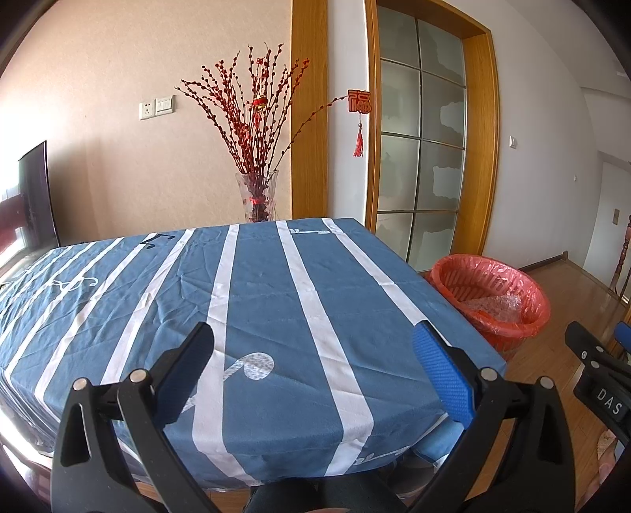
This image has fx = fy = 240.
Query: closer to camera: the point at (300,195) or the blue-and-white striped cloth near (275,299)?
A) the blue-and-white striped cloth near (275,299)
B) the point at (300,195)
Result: A
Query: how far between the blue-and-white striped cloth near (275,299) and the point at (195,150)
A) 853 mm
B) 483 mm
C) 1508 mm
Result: A
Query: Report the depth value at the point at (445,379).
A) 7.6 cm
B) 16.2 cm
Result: A
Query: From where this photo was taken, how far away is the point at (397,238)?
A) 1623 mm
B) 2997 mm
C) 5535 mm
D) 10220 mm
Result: A
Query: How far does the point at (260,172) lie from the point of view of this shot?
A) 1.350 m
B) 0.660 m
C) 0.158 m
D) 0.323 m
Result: B
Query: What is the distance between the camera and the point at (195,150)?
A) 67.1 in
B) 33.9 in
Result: B
